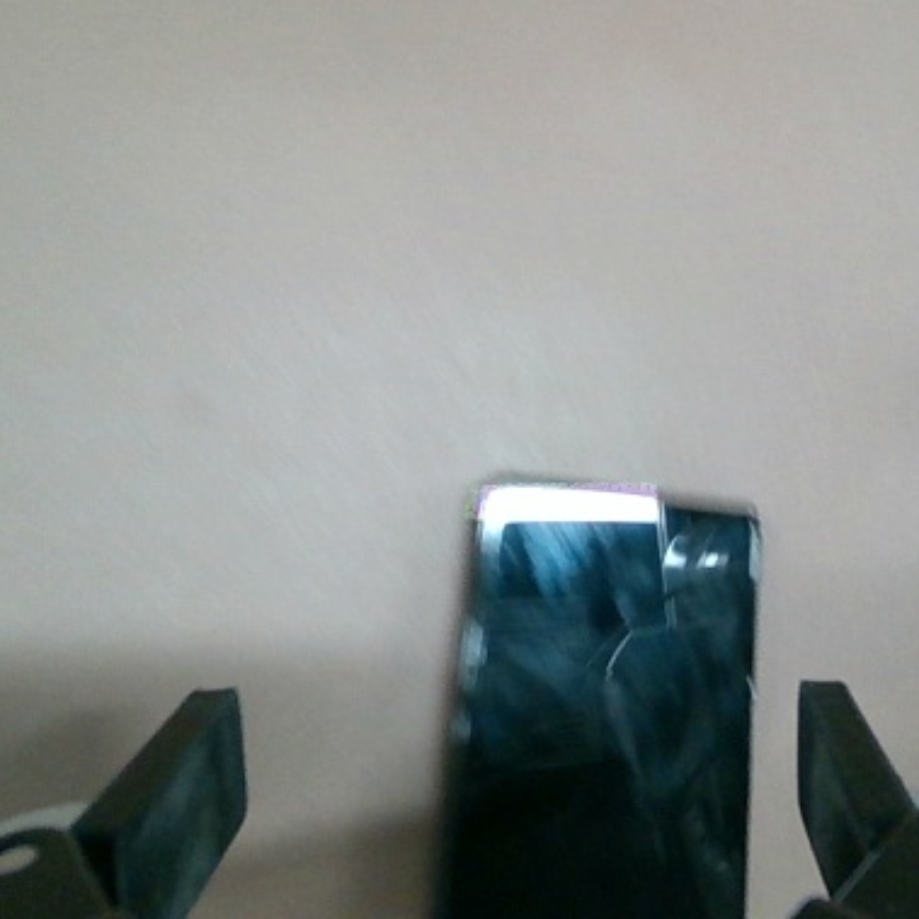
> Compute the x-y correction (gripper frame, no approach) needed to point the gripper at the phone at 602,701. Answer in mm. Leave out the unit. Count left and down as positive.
-14, 27
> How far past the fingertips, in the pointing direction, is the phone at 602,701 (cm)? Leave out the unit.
5.6
